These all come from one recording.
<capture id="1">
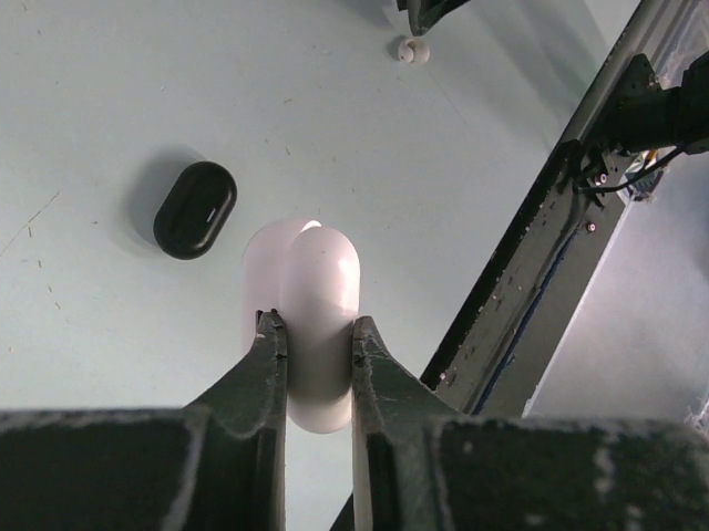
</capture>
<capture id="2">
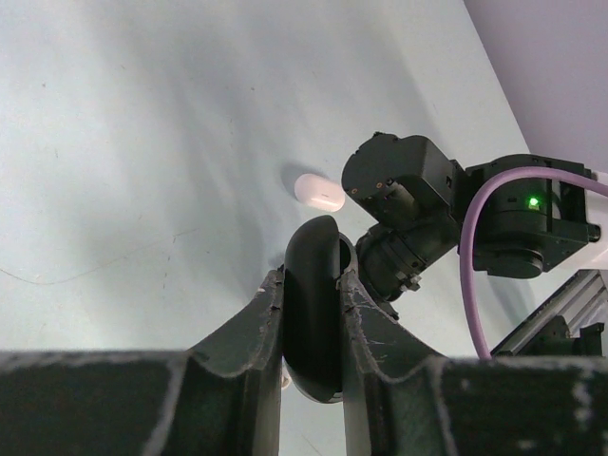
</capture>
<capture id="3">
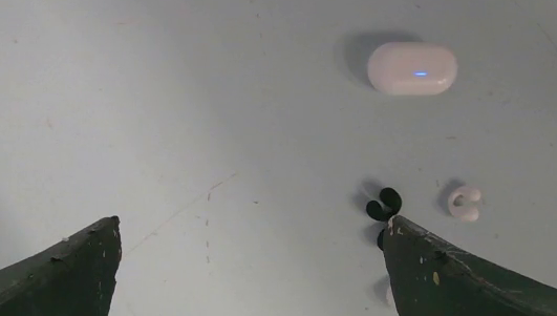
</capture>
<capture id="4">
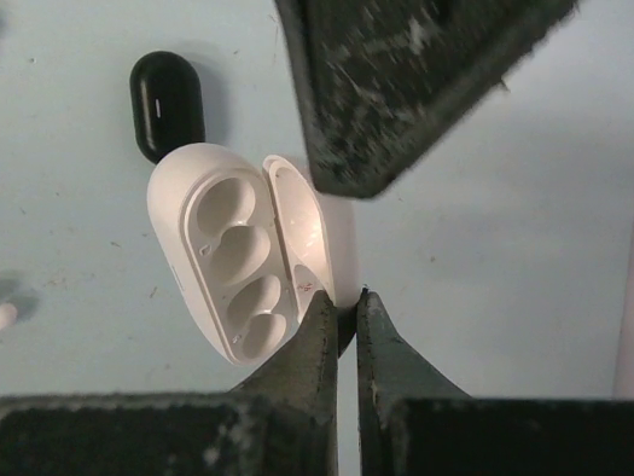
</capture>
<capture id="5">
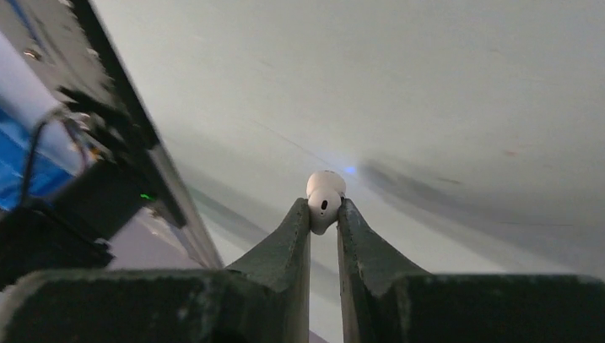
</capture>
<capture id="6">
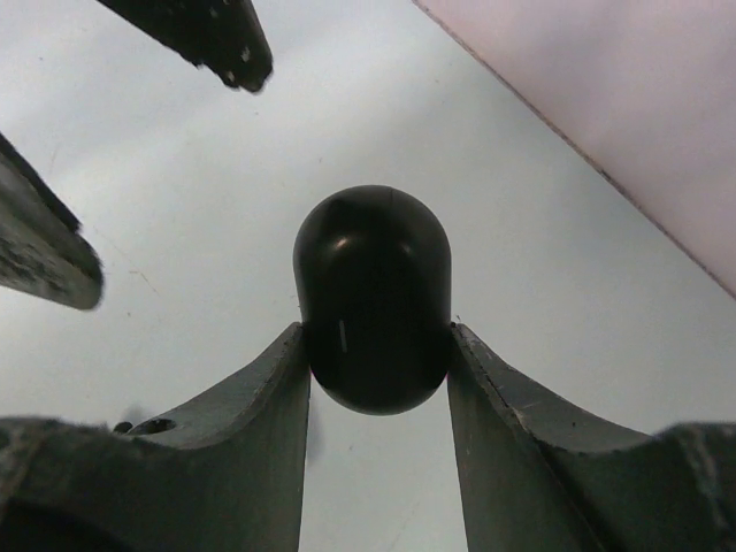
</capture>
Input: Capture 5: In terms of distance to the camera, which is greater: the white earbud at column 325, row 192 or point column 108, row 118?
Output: point column 108, row 118
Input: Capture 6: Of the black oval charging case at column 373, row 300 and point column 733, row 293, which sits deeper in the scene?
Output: point column 733, row 293
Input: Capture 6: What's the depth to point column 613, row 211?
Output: 480 mm
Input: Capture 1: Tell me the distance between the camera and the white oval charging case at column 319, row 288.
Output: 131 mm
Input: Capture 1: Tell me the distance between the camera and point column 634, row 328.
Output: 610 mm
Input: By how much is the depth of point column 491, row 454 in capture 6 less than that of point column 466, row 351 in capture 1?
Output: 367 mm
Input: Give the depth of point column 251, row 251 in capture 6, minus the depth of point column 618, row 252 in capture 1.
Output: -166 mm
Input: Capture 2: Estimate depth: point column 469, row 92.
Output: 755 mm
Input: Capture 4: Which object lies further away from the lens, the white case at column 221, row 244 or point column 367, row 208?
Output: point column 367, row 208
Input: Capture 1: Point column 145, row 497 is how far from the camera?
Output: 39 mm
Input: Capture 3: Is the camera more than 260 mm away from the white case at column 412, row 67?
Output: yes
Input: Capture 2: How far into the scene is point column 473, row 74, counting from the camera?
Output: 778 mm
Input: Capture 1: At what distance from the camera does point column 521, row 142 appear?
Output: 495 mm
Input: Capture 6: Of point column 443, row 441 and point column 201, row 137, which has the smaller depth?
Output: point column 443, row 441
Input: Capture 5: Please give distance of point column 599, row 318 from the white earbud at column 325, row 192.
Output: 109 mm
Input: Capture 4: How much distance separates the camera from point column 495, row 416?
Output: 33 mm
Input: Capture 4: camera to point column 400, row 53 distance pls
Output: 71 mm
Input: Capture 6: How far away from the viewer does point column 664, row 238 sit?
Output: 476 mm
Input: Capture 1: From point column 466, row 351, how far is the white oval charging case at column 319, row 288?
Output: 354 mm
